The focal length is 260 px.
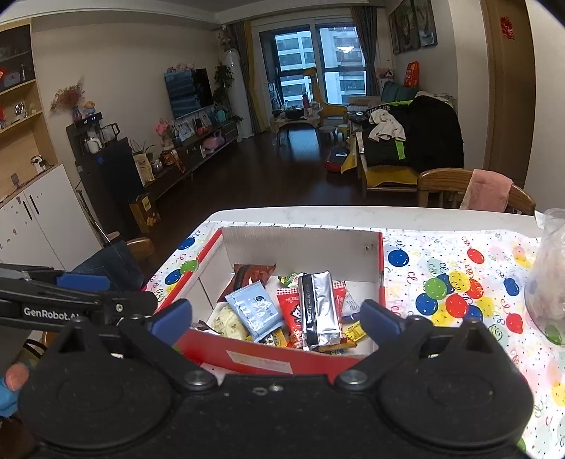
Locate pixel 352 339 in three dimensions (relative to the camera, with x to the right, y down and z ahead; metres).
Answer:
(0.107, 0.140, 0.342)

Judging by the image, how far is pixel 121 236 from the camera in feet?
7.13

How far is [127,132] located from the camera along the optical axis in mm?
2414

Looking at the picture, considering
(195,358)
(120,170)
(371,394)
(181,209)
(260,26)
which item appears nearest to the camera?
(371,394)

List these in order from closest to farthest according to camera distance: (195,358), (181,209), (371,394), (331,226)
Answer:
(371,394), (195,358), (331,226), (181,209)

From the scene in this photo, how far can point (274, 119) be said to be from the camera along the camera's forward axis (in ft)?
11.17

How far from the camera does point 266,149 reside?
378.9cm

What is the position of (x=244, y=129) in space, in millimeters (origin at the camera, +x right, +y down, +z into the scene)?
(-601, -2041, 4532)

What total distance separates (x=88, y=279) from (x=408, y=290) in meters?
0.46

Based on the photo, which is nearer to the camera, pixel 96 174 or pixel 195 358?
pixel 195 358

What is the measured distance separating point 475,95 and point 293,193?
1.87m

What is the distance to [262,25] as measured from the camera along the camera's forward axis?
3.74 metres

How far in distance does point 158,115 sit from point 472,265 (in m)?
3.49

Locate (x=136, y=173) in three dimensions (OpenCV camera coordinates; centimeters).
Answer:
(-134.7, -64.0, 221.7)

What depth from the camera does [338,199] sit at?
2.19 m

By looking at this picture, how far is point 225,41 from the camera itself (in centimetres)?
380.2

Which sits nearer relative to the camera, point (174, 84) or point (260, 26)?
point (174, 84)

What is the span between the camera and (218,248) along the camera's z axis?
0.46 meters

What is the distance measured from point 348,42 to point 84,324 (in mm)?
5213

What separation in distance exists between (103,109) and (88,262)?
2387 mm

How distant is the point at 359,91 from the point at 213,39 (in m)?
2.89

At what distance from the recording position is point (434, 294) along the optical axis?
0.38 metres

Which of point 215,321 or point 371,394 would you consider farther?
point 215,321
